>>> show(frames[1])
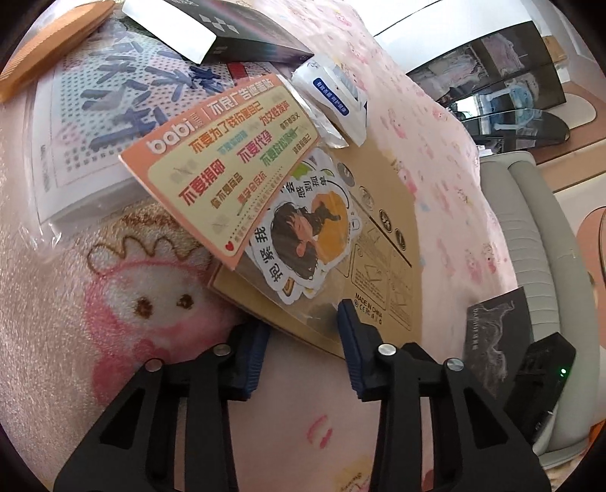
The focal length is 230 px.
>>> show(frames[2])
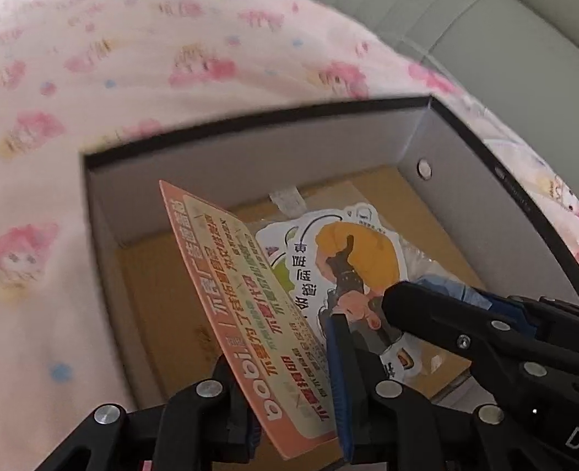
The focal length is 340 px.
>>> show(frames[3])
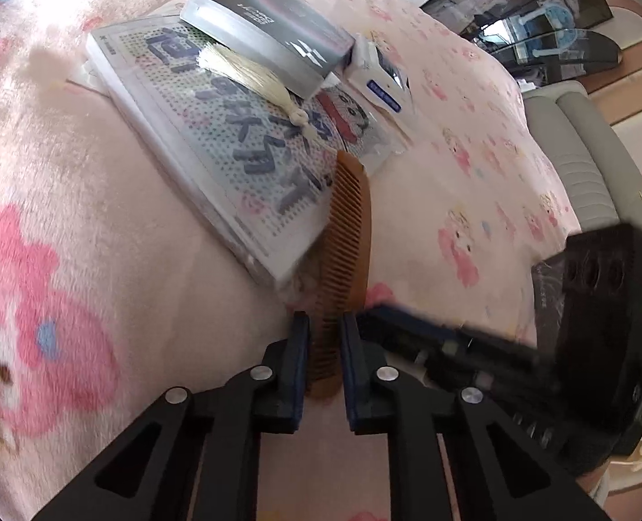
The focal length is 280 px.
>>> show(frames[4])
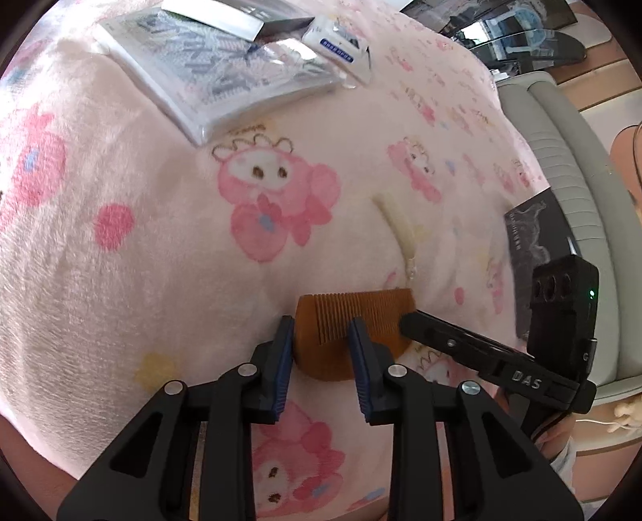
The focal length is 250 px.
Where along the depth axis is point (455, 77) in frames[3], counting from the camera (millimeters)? 595
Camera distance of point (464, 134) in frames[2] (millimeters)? 267
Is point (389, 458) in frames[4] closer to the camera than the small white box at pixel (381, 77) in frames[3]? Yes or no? yes
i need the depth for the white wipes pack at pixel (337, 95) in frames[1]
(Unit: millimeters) 189
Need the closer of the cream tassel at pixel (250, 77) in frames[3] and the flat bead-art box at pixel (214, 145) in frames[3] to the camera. flat bead-art box
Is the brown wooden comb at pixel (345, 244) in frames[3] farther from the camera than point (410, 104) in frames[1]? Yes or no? no
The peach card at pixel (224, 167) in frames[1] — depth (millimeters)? 82
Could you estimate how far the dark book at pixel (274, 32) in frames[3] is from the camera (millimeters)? 119
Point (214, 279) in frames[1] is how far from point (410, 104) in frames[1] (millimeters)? 897
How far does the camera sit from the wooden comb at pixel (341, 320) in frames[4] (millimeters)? 123
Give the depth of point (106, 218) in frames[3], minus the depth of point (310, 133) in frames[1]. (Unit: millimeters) -68
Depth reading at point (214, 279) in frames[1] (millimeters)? 79
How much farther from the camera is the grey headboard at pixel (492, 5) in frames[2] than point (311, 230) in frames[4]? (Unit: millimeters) 221
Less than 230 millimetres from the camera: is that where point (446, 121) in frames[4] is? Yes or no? no
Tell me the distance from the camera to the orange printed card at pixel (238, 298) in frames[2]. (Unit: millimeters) 103
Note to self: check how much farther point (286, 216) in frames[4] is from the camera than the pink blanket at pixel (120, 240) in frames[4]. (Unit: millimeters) 58
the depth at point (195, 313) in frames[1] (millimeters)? 80
